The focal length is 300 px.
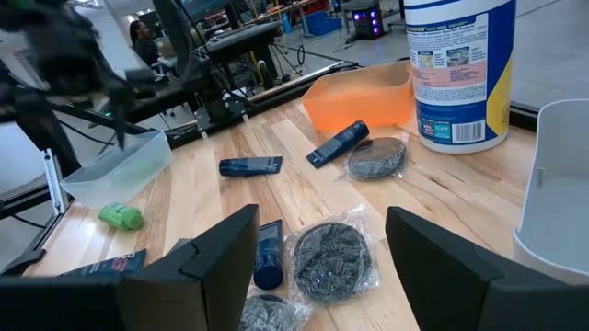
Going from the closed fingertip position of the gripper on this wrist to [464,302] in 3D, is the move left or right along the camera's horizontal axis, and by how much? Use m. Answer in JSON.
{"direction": "right", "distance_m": 0.026}

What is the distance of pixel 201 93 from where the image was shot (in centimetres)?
70.3

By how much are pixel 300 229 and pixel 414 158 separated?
0.599 ft

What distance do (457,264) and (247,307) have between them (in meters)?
0.24

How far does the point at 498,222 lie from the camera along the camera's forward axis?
27.9 cm

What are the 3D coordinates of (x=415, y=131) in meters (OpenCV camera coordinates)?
(0.184, -0.054, 0.456)

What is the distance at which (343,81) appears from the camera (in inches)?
23.59

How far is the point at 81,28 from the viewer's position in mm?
349

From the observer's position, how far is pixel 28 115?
0.34 meters

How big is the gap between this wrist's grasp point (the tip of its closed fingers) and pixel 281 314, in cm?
18.4

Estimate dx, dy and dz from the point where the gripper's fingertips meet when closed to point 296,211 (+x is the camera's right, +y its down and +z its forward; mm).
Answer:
(-8, 37, 275)

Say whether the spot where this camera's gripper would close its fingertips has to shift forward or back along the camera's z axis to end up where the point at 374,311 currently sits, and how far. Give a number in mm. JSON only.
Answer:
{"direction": "forward", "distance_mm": 134}

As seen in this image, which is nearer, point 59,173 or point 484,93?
point 484,93

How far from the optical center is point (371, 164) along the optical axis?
40.0cm

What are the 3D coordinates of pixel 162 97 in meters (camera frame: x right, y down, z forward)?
(-0.486, -0.258, 1.093)

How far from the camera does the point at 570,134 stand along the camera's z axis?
0.891 feet

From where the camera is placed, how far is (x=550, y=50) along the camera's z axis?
103.11 inches

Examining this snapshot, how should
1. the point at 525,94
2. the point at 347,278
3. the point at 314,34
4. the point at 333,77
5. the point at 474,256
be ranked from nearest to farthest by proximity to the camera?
1. the point at 474,256
2. the point at 347,278
3. the point at 333,77
4. the point at 525,94
5. the point at 314,34

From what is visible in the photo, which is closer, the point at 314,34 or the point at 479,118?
the point at 479,118

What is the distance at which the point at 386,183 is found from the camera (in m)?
0.38

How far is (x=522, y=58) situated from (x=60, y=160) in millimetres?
3381

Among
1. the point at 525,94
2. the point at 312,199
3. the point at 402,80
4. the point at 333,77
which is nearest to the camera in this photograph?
the point at 312,199

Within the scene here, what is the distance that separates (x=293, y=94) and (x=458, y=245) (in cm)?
72.7

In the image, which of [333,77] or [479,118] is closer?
[479,118]

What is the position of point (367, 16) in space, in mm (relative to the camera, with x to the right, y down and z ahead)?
(1052, -2195, 4317)

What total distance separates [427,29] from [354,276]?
263 mm

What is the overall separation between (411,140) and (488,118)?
4.37 inches
